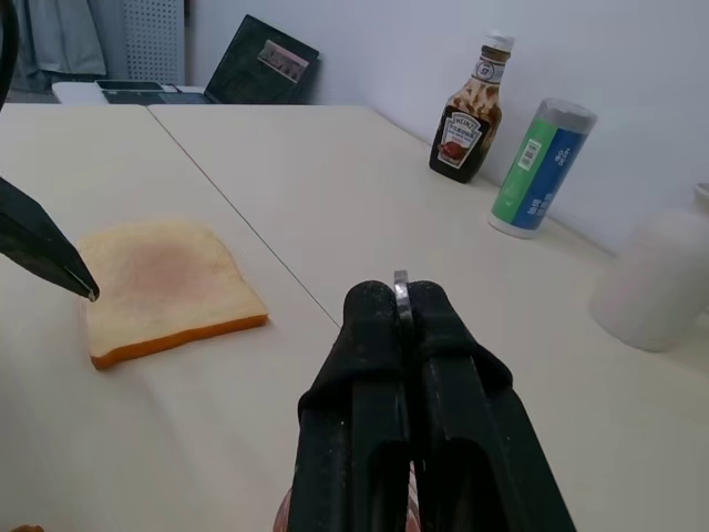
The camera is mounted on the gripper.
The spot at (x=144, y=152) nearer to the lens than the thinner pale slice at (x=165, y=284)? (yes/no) No.
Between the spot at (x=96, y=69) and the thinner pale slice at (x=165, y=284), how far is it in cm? I get 123.7 cm.
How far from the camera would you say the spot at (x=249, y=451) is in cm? Roughly 23.5 cm from the viewpoint.
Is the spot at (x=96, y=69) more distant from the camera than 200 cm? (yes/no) No.
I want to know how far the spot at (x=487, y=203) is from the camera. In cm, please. Maybe 57.8 cm.
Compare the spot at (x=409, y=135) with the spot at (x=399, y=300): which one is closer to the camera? The spot at (x=399, y=300), I think.
